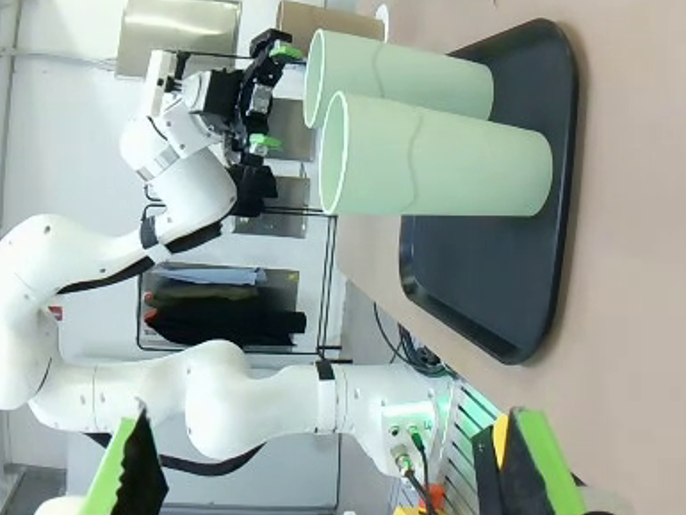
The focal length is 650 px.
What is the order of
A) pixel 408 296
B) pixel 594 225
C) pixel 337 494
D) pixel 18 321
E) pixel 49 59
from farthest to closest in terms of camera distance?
pixel 337 494
pixel 49 59
pixel 18 321
pixel 408 296
pixel 594 225

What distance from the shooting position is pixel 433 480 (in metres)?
0.944

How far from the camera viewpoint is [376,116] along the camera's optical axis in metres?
0.414

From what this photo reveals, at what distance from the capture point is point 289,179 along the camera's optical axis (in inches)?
168.59

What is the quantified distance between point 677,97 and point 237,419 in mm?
734

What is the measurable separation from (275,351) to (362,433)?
10.703ft

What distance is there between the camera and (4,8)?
364.6 cm

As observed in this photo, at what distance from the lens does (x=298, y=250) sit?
13.890 feet

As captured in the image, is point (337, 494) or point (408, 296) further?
point (337, 494)

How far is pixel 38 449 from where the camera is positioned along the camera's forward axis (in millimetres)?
4121

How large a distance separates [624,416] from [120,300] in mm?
4167

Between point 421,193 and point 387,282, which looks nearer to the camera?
point 421,193

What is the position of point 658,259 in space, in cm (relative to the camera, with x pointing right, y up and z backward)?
(17.7, -0.2, -33.5)

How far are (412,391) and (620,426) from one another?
63.5 centimetres

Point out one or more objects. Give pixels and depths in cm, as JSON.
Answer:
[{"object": "tray", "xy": [528, 282], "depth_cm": 48.0}]

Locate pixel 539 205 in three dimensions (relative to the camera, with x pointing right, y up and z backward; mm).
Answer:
(146, 38, -465)

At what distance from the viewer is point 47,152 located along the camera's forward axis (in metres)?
4.019

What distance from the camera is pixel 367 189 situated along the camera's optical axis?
0.420 meters
